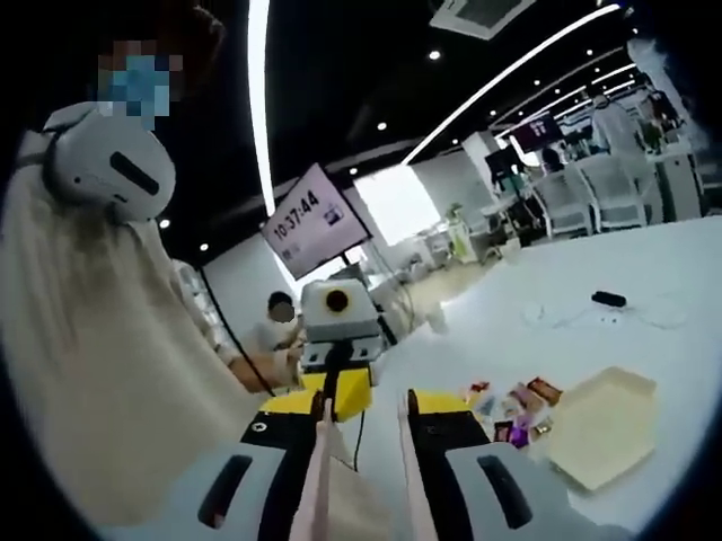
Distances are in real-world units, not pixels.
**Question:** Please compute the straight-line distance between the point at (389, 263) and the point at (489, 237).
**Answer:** 2.20 m

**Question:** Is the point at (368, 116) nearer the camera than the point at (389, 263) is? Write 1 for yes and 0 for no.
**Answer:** 1

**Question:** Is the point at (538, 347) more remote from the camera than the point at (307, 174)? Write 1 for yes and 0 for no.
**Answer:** 0

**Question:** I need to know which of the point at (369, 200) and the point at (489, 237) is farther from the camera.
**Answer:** The point at (369, 200)

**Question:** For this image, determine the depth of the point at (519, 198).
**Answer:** 3.27 m

